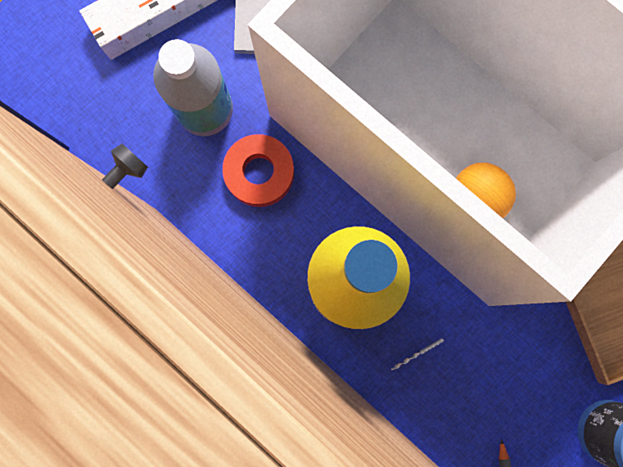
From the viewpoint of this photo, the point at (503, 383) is 66.4 centimetres away.
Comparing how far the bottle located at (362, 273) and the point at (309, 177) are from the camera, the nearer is the bottle located at (362, 273).
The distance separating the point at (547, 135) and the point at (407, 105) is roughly 14.9 centimetres.
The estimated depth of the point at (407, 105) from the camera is 69.7 centimetres.
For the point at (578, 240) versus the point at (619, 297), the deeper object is the point at (619, 297).
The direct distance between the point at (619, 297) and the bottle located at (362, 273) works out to 40.9 centimetres.
